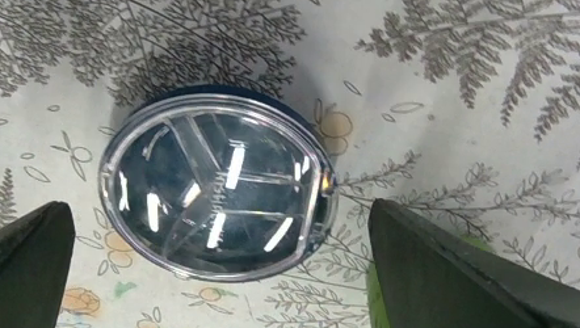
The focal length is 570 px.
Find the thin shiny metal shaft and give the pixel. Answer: I don't see a thin shiny metal shaft.
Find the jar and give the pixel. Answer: <215, 184>
